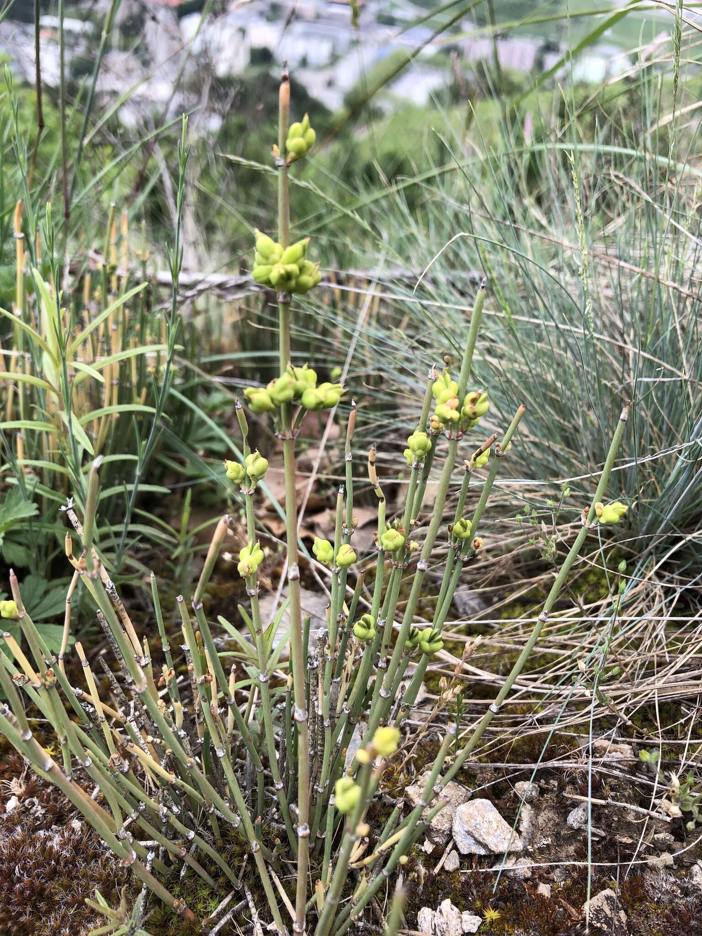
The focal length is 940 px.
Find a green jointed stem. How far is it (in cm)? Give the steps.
Location: (432, 529)
Opposite edges: (372, 731), (484, 282)
Size in pixels = √((484 - 372)² + (731 - 282)²) = 463 px
Physical size ≈ 15.4 cm
Distance = focal length × physical size / size in pixels = 940 × 15.4 / 463 = 31.3 cm
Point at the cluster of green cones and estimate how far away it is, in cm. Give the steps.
Location: (284, 266)
Opposite edges: (256, 251), (317, 283)
Size in pixels = √((317 - 256)² + (283 - 251)²) = 69 px
Physical size ≈ 1.9 cm
Distance = focal length × physical size / size in pixels = 940 × 1.9 / 69 = 25.9 cm
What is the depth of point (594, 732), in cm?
42.7
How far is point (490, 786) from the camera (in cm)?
41.3
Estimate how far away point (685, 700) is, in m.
0.438
